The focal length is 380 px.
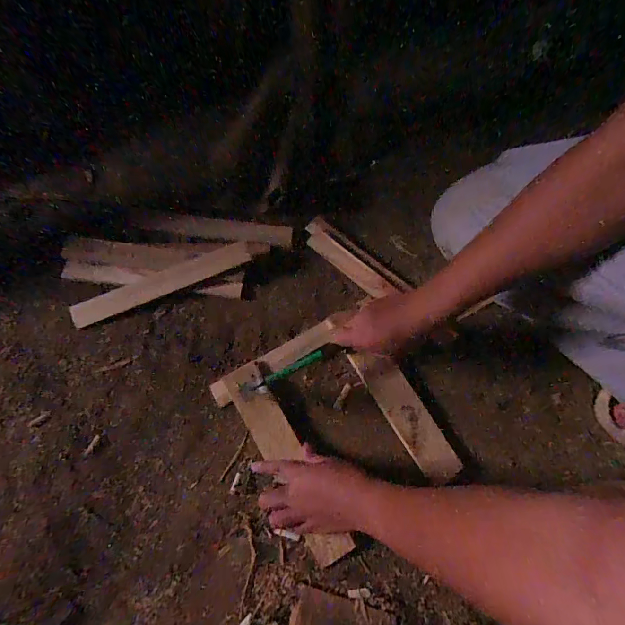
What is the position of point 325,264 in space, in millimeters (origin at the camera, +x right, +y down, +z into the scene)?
(21, -80, 643)

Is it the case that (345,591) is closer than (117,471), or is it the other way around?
(345,591)

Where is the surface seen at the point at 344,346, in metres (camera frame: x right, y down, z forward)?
(0.050, 0.052, 0.583)

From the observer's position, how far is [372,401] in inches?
22.64

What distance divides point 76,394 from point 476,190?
661mm

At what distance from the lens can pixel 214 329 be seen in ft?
1.96

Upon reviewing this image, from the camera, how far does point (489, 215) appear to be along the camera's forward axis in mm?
565

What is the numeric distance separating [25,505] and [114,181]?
455 millimetres

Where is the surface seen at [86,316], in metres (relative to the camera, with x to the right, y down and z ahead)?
(-0.349, 0.007, 0.585)

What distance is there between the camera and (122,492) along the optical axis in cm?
52.6

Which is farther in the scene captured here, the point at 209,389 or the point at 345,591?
the point at 209,389

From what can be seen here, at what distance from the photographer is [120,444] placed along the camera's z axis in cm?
54.3

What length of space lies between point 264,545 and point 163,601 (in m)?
0.14

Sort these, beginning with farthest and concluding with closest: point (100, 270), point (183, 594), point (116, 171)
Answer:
point (100, 270) > point (116, 171) > point (183, 594)

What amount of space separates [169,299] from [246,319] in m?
0.12

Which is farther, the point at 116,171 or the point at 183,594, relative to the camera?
the point at 116,171

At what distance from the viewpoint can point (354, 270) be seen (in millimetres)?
642

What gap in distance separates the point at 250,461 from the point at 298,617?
0.19m

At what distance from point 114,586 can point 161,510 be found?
0.315ft

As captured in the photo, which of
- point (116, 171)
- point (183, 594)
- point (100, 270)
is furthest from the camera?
point (100, 270)

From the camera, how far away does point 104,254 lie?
23.22 inches

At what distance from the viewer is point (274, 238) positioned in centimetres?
63.9

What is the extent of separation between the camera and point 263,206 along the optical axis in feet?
2.03
